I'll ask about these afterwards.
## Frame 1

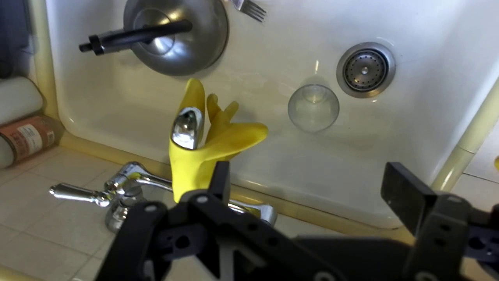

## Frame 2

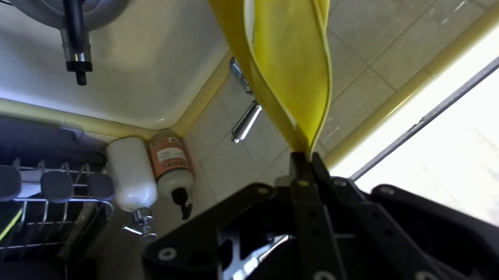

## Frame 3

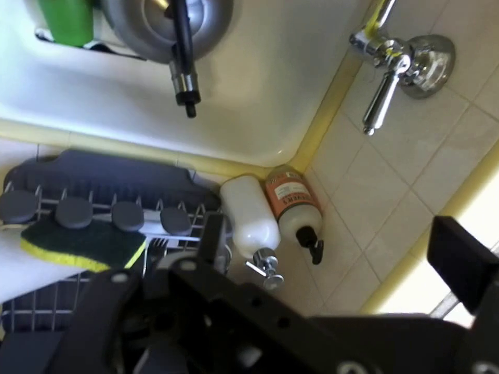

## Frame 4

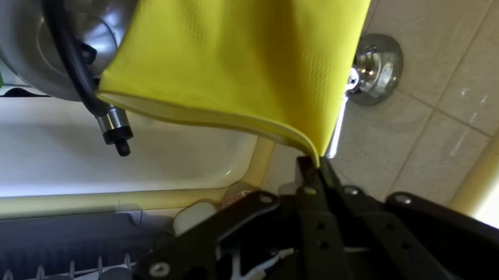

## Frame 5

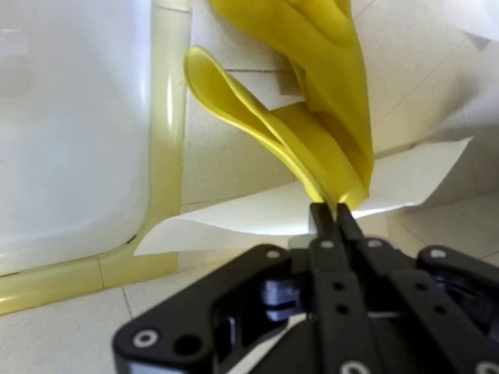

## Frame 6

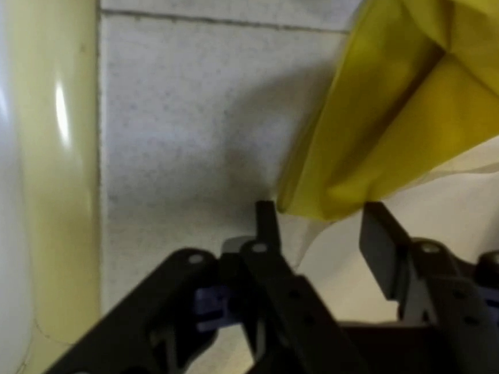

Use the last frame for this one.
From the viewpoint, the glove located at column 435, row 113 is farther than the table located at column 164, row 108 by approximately 3.7 centimetres.
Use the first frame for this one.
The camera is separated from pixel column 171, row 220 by 11.0 centimetres.
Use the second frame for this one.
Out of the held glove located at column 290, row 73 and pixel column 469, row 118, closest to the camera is the held glove located at column 290, row 73.
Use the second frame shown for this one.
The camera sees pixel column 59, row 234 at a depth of 58.9 centimetres.
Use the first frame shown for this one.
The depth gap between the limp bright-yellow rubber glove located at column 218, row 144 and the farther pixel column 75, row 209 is 13.3 centimetres.
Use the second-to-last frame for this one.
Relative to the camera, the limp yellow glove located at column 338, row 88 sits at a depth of 20.8 centimetres.
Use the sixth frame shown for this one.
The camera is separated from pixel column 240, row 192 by 16.3 centimetres.
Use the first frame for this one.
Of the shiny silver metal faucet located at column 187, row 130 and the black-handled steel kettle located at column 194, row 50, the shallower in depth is the shiny silver metal faucet.
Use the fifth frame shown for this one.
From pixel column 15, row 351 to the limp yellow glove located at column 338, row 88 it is 27.3 centimetres.
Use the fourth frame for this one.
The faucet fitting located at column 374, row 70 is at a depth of 30.2 centimetres.
